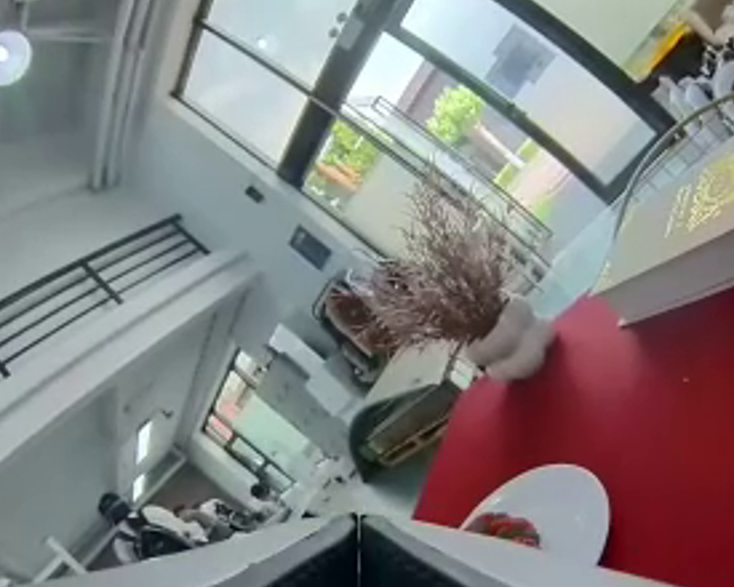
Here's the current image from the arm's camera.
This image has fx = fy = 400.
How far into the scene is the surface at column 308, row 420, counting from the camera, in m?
4.85m

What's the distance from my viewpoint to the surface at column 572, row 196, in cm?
323cm

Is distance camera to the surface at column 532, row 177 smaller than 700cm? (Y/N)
Y

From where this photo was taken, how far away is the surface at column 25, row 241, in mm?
3493mm

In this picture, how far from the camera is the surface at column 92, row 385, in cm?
281cm

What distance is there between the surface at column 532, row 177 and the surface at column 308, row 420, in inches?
147in

